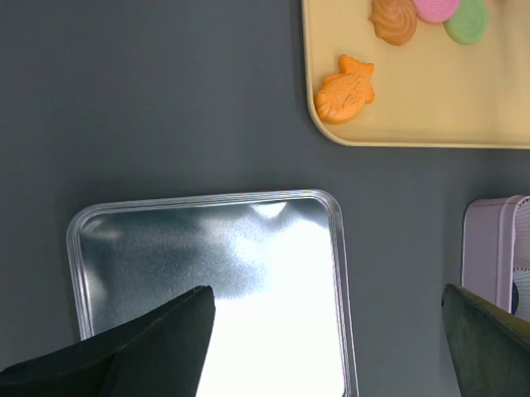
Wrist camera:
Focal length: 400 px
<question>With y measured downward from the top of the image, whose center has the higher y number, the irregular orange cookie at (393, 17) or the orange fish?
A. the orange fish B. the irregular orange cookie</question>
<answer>A</answer>
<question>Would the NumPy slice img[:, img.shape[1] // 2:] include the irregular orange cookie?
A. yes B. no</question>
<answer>A</answer>
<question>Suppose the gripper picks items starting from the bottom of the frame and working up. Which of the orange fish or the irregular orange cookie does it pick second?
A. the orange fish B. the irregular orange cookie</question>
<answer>B</answer>
